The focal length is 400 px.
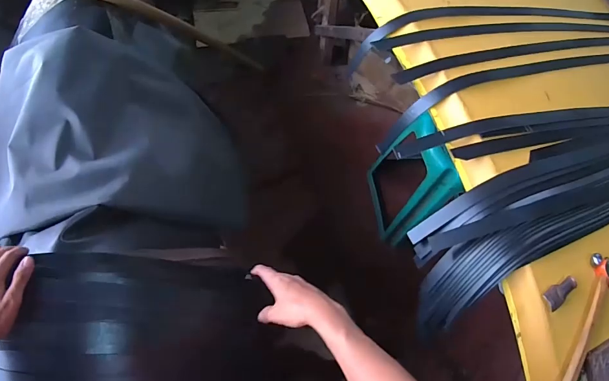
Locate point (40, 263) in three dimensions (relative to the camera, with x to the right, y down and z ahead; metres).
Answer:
(-0.374, 0.086, 0.471)

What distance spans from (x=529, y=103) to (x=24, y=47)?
1115 mm

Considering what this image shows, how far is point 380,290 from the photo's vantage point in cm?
129.6

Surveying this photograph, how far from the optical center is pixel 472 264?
665 millimetres

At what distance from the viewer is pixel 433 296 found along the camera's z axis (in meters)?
0.705

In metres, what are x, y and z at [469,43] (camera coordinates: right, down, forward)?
(0.369, -0.344, 0.797)

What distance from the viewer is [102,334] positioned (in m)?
0.517

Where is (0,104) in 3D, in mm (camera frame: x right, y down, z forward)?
(-669, -245, 702)

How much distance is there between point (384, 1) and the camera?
2.814ft

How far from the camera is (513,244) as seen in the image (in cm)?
63.7

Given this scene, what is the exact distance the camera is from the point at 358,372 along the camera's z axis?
406 mm

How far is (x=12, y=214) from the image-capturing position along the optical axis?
1.939 ft

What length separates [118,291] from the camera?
21.66 inches

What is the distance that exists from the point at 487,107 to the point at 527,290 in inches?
14.25
